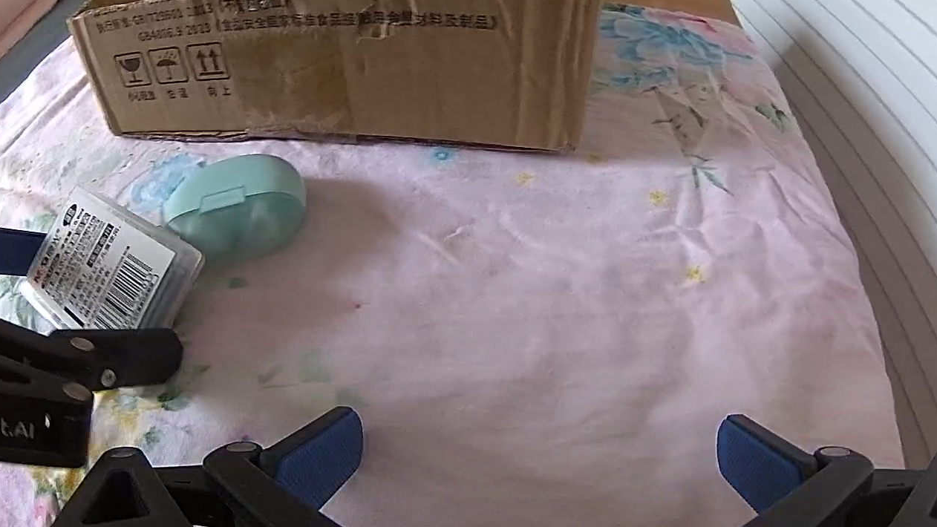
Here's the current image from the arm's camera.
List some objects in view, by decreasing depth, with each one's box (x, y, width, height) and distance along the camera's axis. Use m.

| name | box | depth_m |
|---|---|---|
| teal plastic case | [163, 154, 143, 110] | 0.175 |
| white plastic container | [20, 188, 184, 142] | 0.156 |

